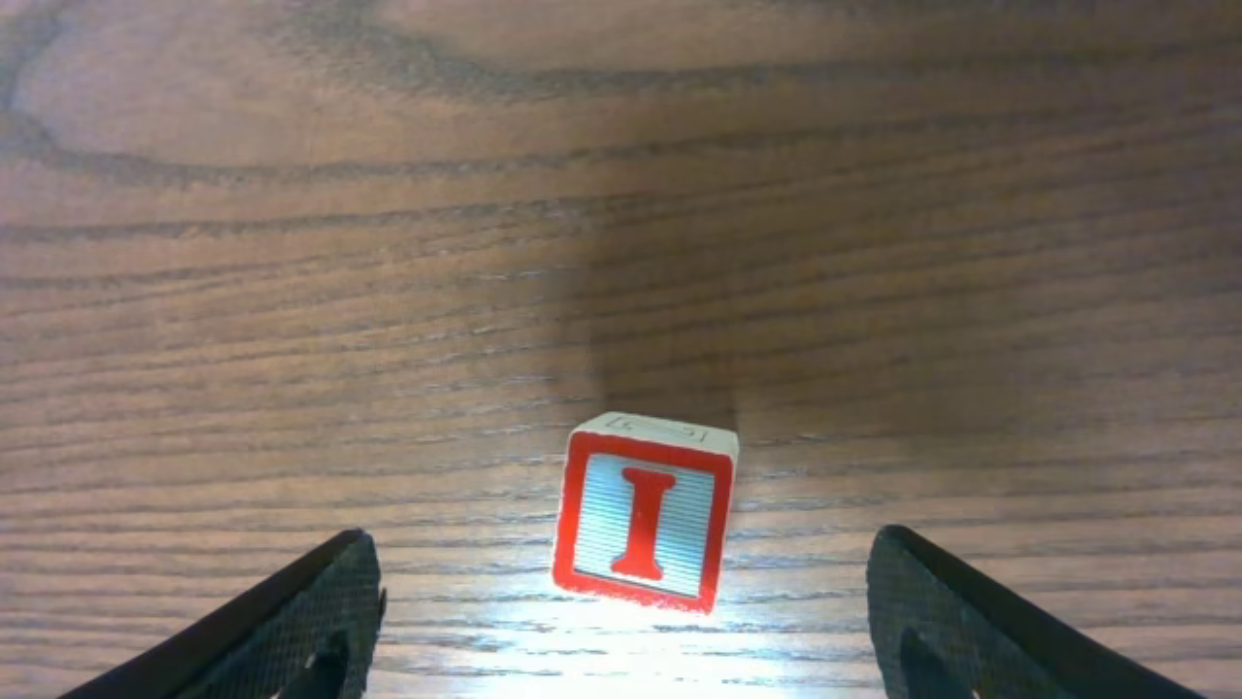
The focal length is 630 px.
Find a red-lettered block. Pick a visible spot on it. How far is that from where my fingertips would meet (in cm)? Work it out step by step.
Where the fingertips would meet: pixel (614, 578), depth ≈ 9.5 cm
Red-lettered block: pixel (649, 468), depth ≈ 10.6 cm
Forward = object depth - fingertip depth = 10.6 - 9.5 = 1.1 cm
Right of the fingertips ≈ 0.6 cm
Down from the fingertips ≈ -1.4 cm
Total distance = √(forward² + right² + down²) = √(1.1² + 0.6² + (-1.4)²) = 1.9 cm
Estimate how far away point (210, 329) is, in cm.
16.2
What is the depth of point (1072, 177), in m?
0.124
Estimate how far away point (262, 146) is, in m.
0.159
